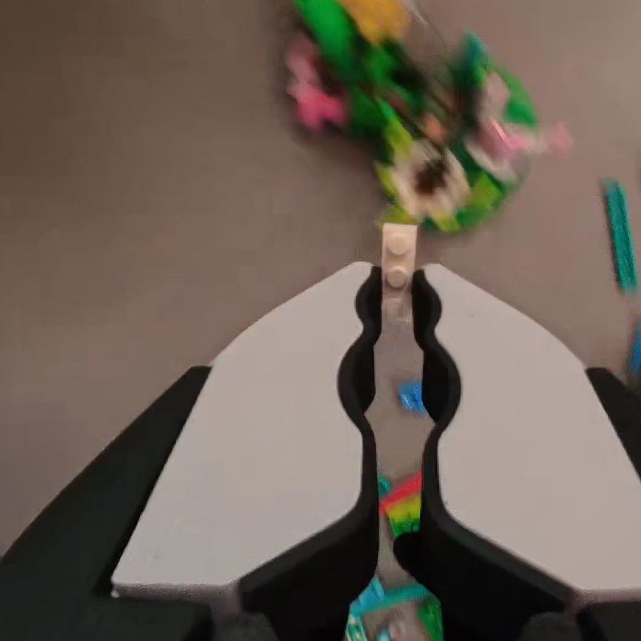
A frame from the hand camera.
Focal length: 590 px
what is the distance from camera to the flower model near (x=407, y=97) minus the distance to the spot at (x=518, y=484)
I need it in cm. A rough figure will do.
16
Tell me how far into the scene the spot at (x=14, y=12) sits, measured from the camera. I need it in cm. A rough figure will do.
29
How much further from the camera does the spot at (x=148, y=291) appear to be than the spot at (x=154, y=421) (cm)? A rough figure will do.
20
depth of the spot at (x=473, y=333)
I need it in cm. A rough figure will do.
10
